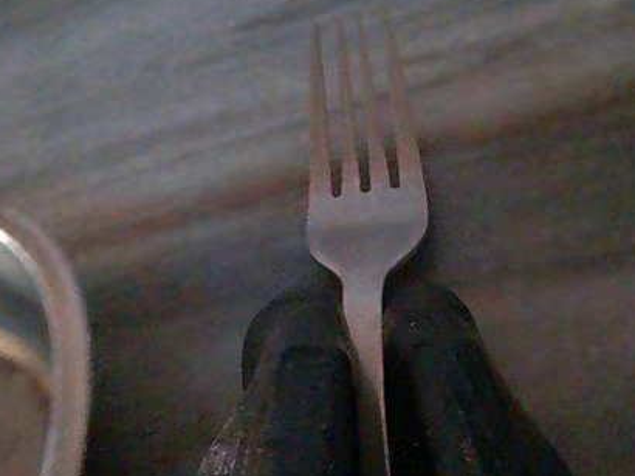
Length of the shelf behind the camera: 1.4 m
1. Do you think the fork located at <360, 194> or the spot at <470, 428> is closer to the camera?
The spot at <470, 428>
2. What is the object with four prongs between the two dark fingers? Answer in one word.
Fork
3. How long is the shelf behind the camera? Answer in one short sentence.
The shelf behind the camera is 1.4 m long.
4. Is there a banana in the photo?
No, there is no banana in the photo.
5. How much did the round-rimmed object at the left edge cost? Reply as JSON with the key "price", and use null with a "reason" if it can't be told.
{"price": null, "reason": "The photo doesn't show what it cost."}
